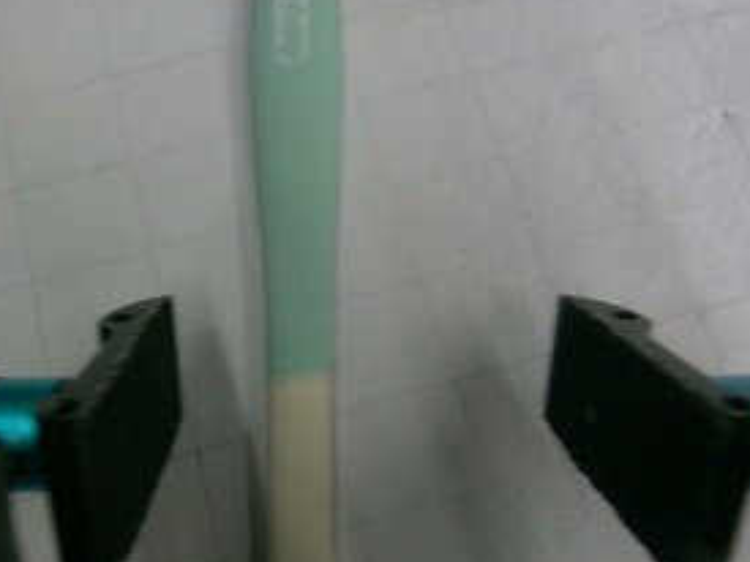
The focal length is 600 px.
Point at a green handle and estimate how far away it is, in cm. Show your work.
Location: (295, 42)
Endpoints: (257, 184), (336, 184)
Span in pixels = 336 − 257 = 79 px
Physical span ≈ 1.5 cm
Depth = focal length × physical span / span in pixels = 600 × 1.5 / 79 = 11.4 cm
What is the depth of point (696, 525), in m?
0.062
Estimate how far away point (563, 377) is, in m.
0.086
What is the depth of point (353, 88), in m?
0.123
